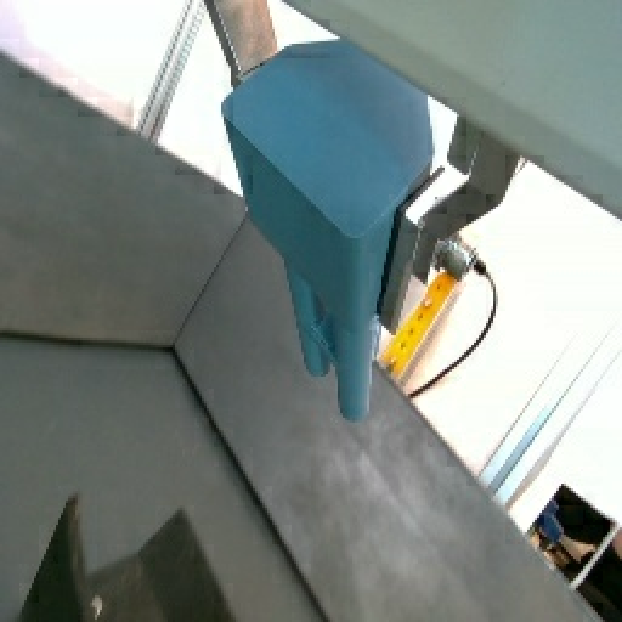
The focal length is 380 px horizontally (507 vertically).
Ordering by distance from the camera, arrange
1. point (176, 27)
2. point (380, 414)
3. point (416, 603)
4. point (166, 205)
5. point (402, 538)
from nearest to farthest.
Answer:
point (416, 603)
point (402, 538)
point (380, 414)
point (166, 205)
point (176, 27)

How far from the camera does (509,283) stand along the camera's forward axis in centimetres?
52.0

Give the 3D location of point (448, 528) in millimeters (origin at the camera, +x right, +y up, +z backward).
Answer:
(155, -173, -406)

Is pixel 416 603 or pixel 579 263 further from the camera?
pixel 579 263

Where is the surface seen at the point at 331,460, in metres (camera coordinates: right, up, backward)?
(0.032, -0.128, -0.441)

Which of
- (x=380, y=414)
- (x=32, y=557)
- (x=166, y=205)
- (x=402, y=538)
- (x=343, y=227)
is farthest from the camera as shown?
(x=166, y=205)

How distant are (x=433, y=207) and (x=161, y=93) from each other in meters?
0.96

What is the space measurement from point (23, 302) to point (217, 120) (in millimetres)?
593

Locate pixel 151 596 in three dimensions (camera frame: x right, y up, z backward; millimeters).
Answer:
(-112, -157, -279)

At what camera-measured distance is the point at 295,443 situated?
0.45 meters

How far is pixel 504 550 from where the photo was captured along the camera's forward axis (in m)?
0.40

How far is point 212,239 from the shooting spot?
58.3 cm

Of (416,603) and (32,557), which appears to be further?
(416,603)

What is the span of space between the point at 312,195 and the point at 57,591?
0.736ft

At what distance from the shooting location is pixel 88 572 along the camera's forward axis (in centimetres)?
27.1

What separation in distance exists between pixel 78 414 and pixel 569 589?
19.70 inches

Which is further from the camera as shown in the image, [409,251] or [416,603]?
[416,603]

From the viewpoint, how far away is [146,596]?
0.908 feet

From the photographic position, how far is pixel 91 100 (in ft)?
2.92

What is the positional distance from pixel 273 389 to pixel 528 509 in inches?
12.98

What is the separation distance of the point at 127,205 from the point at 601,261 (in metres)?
0.59

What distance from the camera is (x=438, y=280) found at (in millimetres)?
536

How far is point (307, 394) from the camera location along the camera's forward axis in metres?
0.48
